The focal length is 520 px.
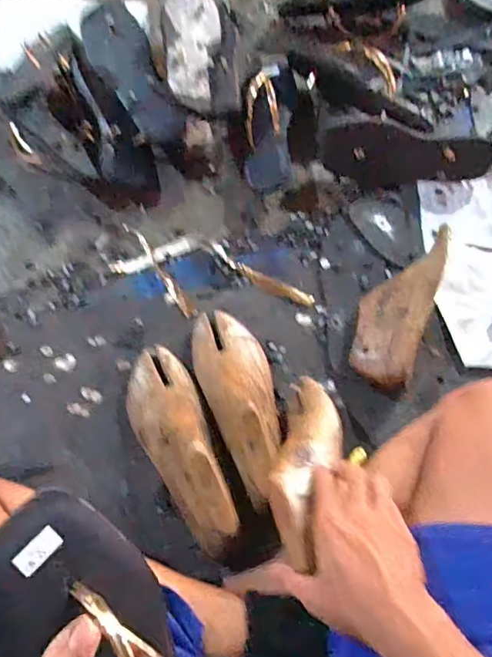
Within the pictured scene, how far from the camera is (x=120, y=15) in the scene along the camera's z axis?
0.73m

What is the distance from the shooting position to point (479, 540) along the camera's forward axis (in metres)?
0.44

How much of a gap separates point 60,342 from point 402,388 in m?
0.41

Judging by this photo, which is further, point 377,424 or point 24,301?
point 24,301

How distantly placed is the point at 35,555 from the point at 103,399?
13.36 inches

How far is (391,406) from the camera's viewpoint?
1.997 ft

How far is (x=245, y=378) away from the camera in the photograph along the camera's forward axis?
0.57 m

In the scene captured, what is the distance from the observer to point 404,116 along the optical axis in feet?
2.50

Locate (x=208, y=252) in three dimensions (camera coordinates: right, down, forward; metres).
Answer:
(-0.051, -0.103, 0.705)

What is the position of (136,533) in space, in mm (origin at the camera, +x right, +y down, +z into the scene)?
(-117, 219, 552)

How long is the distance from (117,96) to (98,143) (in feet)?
0.23

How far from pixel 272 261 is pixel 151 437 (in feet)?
0.95

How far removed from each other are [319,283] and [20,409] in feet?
1.31

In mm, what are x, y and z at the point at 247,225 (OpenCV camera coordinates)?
(2, -144, 732)

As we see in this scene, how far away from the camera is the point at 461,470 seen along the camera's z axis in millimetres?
491

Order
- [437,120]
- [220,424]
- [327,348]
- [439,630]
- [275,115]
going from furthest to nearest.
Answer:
[437,120] → [275,115] → [327,348] → [220,424] → [439,630]

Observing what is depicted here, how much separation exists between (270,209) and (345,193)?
0.11 metres

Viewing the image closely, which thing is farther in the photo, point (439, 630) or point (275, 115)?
point (275, 115)

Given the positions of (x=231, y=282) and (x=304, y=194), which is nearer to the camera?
(x=231, y=282)

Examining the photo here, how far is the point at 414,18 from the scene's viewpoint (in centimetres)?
88.6

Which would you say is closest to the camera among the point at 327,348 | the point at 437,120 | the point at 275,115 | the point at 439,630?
the point at 439,630

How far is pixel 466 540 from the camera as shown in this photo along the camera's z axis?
1.438 feet

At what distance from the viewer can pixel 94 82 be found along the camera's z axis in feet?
2.40
